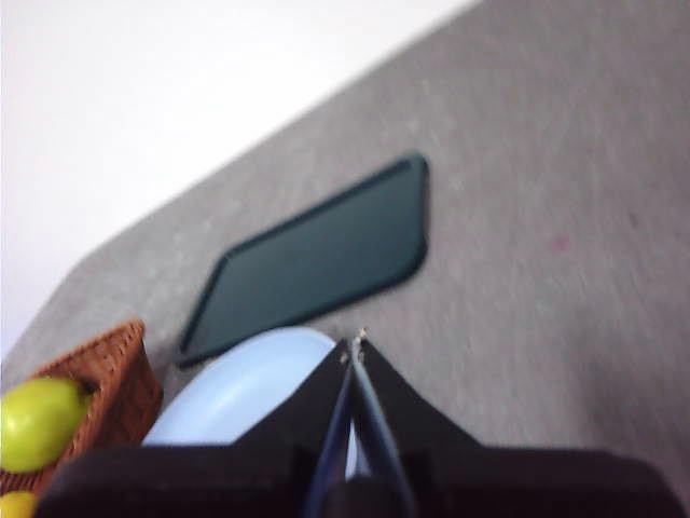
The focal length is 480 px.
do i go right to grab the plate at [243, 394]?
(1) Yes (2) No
2
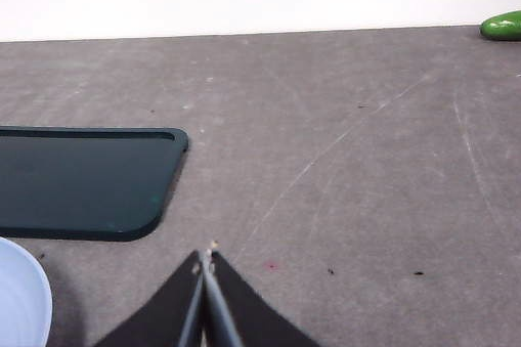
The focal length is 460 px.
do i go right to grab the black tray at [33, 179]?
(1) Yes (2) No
2
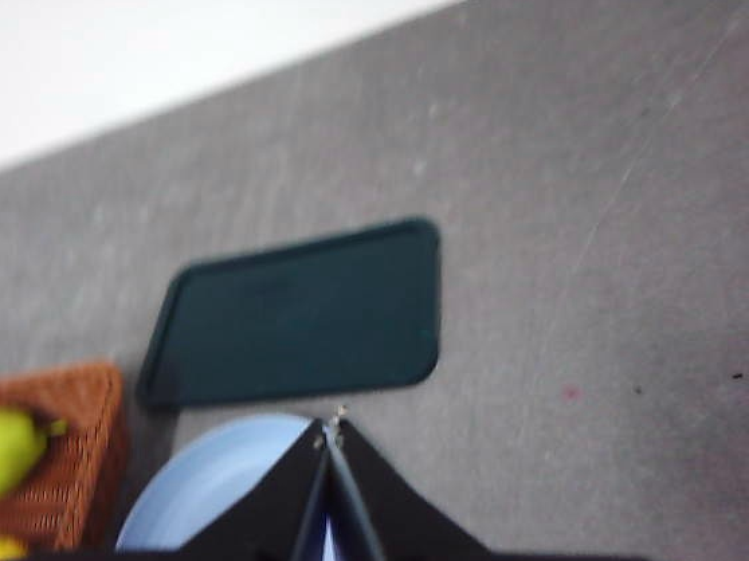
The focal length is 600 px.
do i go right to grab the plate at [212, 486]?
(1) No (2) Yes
1
